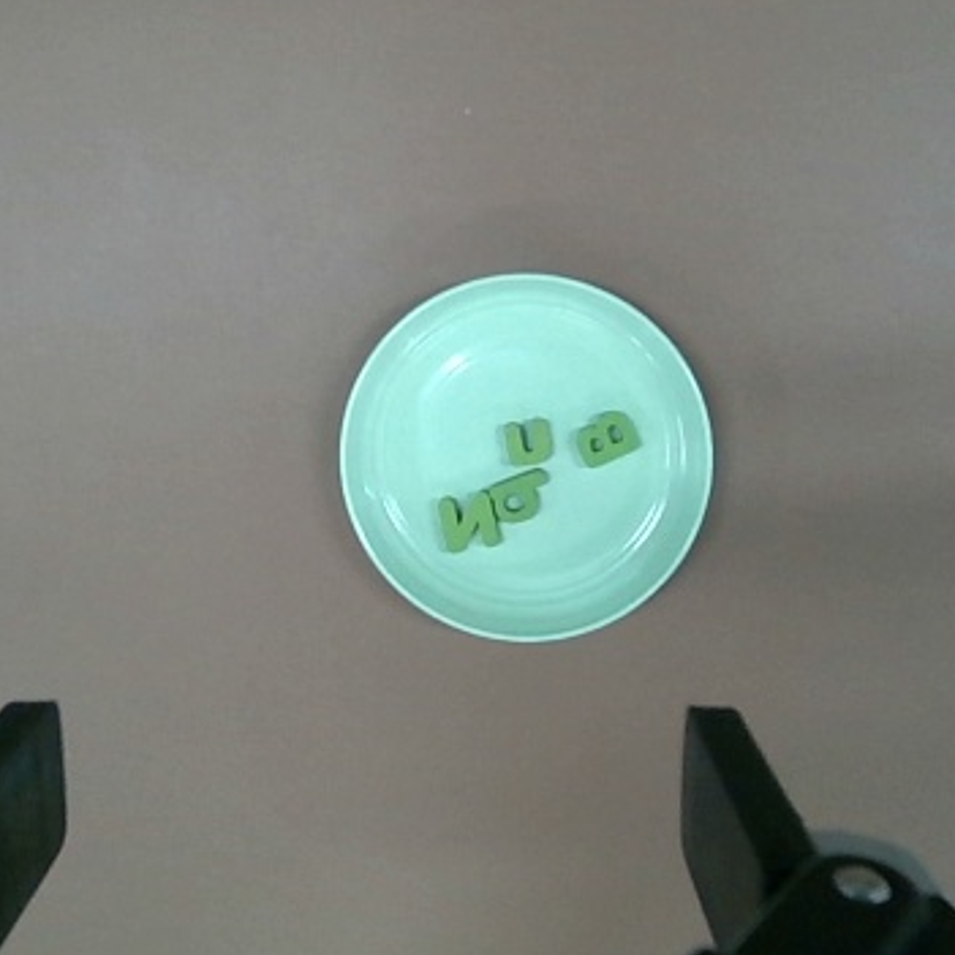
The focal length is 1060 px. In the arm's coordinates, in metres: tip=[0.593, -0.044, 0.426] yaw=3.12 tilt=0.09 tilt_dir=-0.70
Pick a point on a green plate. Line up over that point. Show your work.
Green plate: at (542, 559)
Going straight down, the gripper lands at: (475, 453)
Error right in the picture ≈ 0.036 m
Error up in the picture ≈ -0.059 m
Picture right, in the arm's axes = (cos(yaw), sin(yaw)) = (cos(3.12), sin(3.12)) = (-1.000, 0.022)
Picture up, in the arm's axes = (-sin(yaw), cos(yaw)) = (-0.022, -1.000)
Move = error right · picture right + error up · picture up = 0.036 · (-1.000, 0.022) + (-0.059) · (-0.022, -1.000) = (-0.035, 0.060) m
Target = tip + move = (0.593, -0.044) + (-0.035, 0.060) = (0.558, 0.016) m
Length of the move = √((-0.035)² + 0.060²) = 0.069 m
Lined up before moving (within 0.02 m)? 0.069 ≥ 0.02, so no
